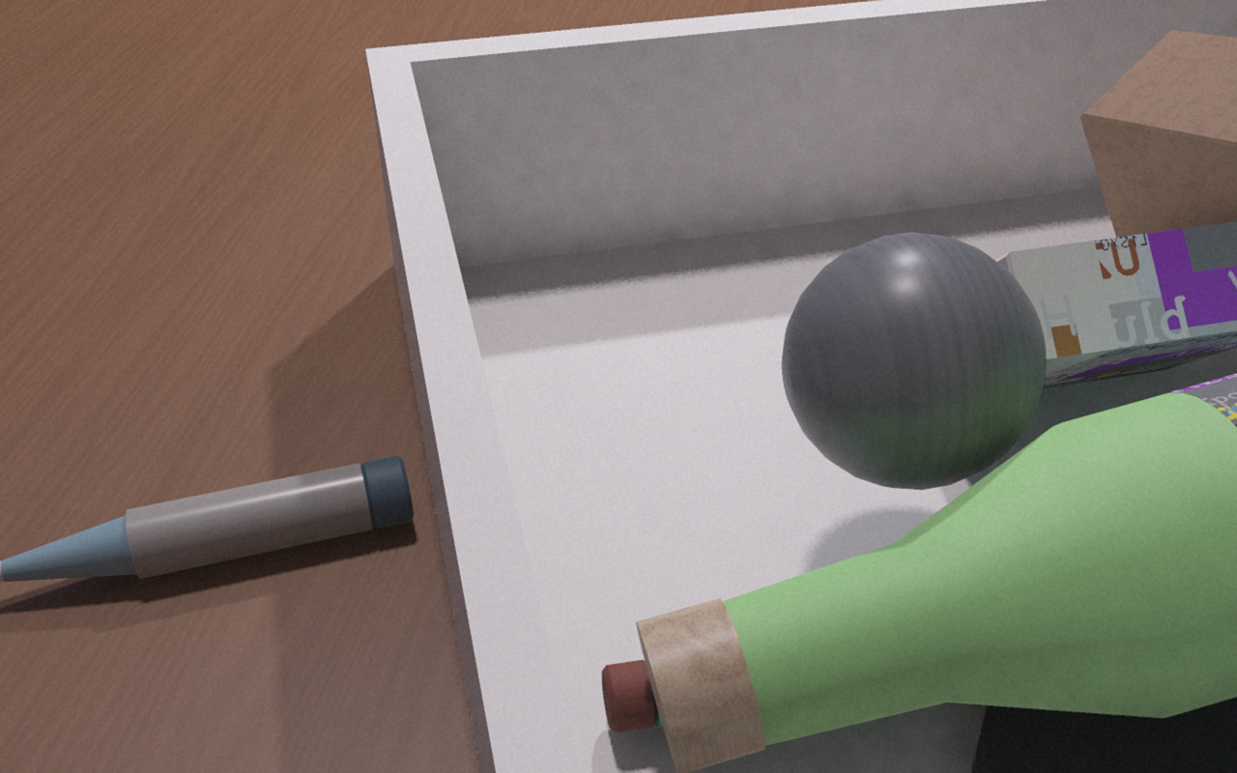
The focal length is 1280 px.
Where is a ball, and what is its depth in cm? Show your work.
Position in the image: (913, 360)
Edges: (795, 415), (1033, 306)
Apparent size = sqrt((1033 - 795)^2 + (415 - 306)^2) = 262 px
Real size: about 5.4 cm
Distance from the camera = focal length * real size / apparent size = 1280 * 5.4 / 262 = 26.4 cm
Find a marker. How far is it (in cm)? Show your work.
Position in the image: (227, 525)
Edges: (197, 496), (210, 563)
Apparent size = sqrt((210 - 197)^2 + (563 - 496)^2) = 68 px
Real size: about 1.7 cm
Distance from the camera = focal length * real size / apparent size = 1280 * 1.7 / 68 = 32.0 cm
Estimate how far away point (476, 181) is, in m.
0.396
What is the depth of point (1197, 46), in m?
0.343
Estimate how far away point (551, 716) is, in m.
0.189
